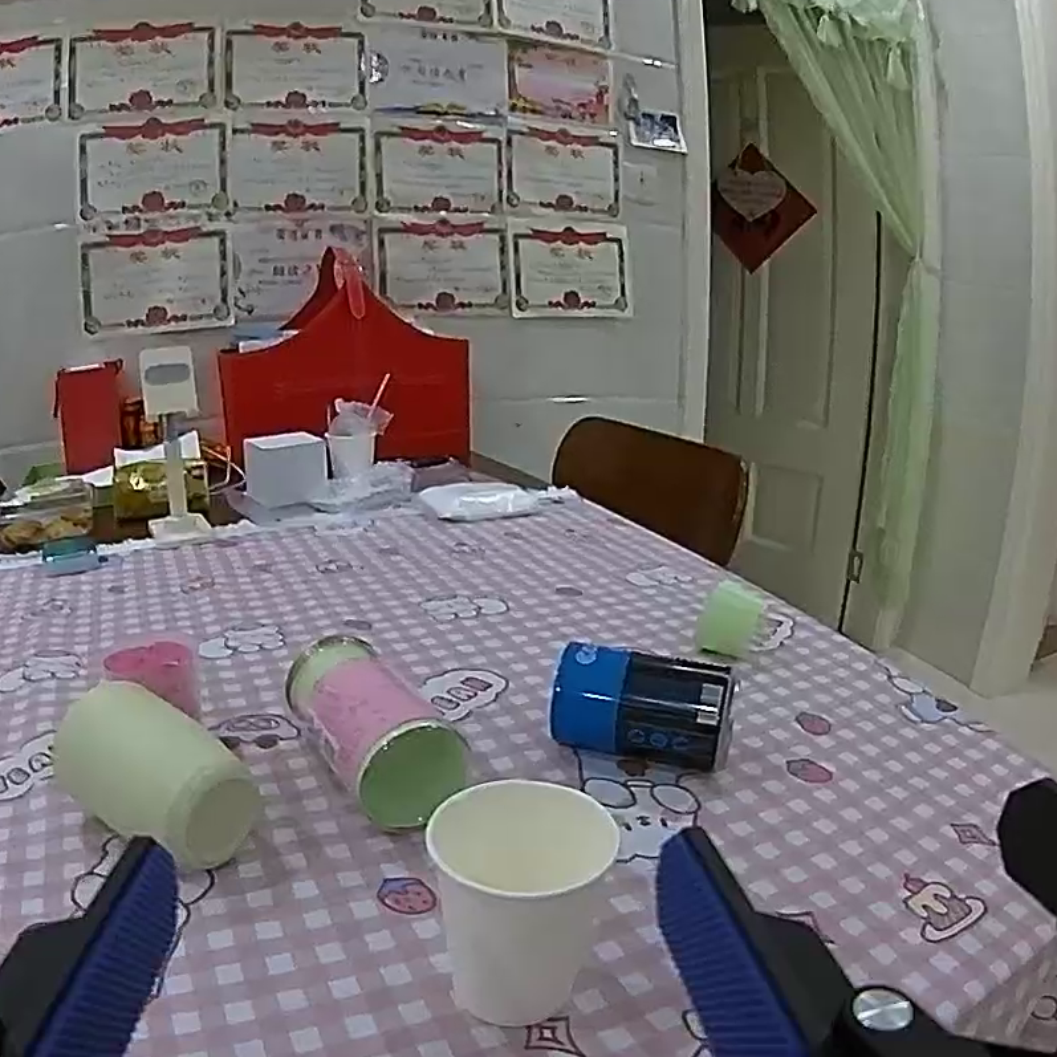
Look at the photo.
Prompt: Which is horizontally closer to the image's right edge, the small green cup near (732, 617) or the pink cup near (154, 671)?
Response: The small green cup.

Prompt: Would it be false to say the pink-and-green canister is to the left of the pale green cup near (158, 772) from the camera's view?
Response: Yes.

Prompt: Is the pale green cup near (158, 772) lost if only the right half of the frame is kept?
Response: Yes.

Prompt: Someone directly behind the camera, looking where it looks, wants to face the small green cup near (732, 617). Should they turn right or left?
Response: Right.

Prompt: Is it false that the white paper cup near (520, 901) is closer to the camera than the pink-and-green canister?
Response: No.

Prompt: Suppose both were swapped for identical balls at the same spots. Which ball would appear tinier, the pale green cup near (158, 772) or the small green cup near (732, 617)?
Response: The small green cup.

